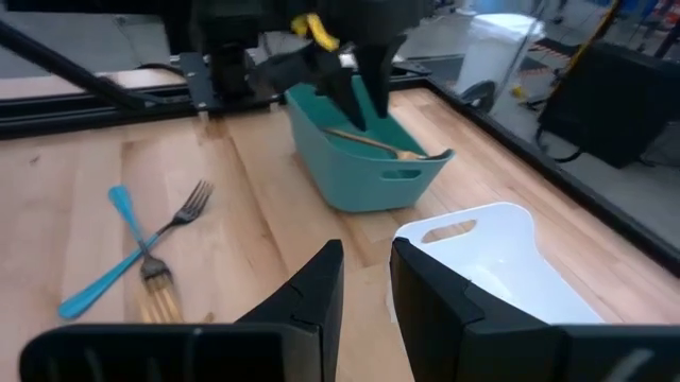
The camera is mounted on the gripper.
What is the lateral distance, with direction, from the gripper tips to the blue handle located at [119, 195]? Tell me briefly. -> From here, 247 millimeters left.
How far is the blue-handled fork located at [79, 302] in front of your fingers, counting only the direction they point? Tell me briefly. -> Close to 134 millimeters.
tell me up or down in the wrist image to point at the blue-handled fork located at [79, 302]
Answer in a sentence. -> Go down to aim at the blue-handled fork located at [79, 302].
What's the forward offset of the teal bin located at [367, 181] from the fingertips along the tool axis? Tell me briefly. -> Approximately 243 millimeters.
How far does the arm still need to advance before the fingertips are even with the blue handle located at [119, 195]? Tell me briefly. -> 252 millimeters or so.
Which way is the blue-handled fork located at [79, 302] from the gripper, left or right? Tell me briefly. -> Looks like left.
